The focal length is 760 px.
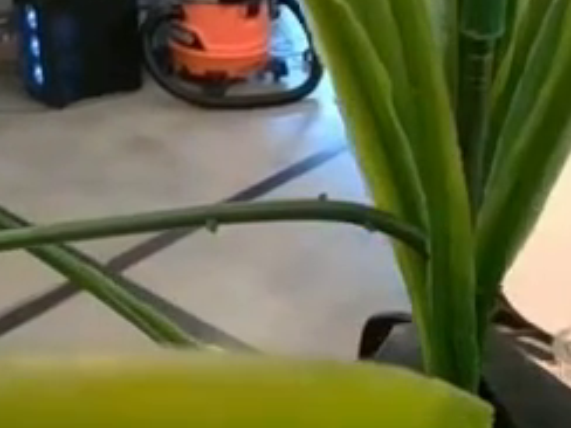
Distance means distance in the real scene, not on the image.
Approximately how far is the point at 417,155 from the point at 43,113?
11.678 feet

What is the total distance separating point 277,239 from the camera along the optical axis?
2626mm

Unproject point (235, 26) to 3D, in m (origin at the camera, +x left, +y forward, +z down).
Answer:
(0.228, 3.694, -0.893)

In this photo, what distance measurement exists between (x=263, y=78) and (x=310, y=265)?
5.306 feet

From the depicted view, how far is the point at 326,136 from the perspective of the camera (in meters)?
3.396

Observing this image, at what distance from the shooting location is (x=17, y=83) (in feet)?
12.021

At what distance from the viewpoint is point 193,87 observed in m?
3.655

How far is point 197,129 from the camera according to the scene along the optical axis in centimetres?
337.0

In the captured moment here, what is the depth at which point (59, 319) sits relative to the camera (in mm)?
2192

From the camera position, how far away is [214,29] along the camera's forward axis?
3.665m

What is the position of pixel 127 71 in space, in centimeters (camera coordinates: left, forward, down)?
(71.9, 364.5, -66.2)

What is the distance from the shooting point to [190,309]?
225.0 centimetres

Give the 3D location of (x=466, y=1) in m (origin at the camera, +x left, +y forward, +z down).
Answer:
(-0.020, 0.083, -0.024)

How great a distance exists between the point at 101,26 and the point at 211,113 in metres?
0.599

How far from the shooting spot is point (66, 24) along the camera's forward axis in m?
3.358

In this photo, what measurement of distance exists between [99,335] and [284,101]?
6.120ft
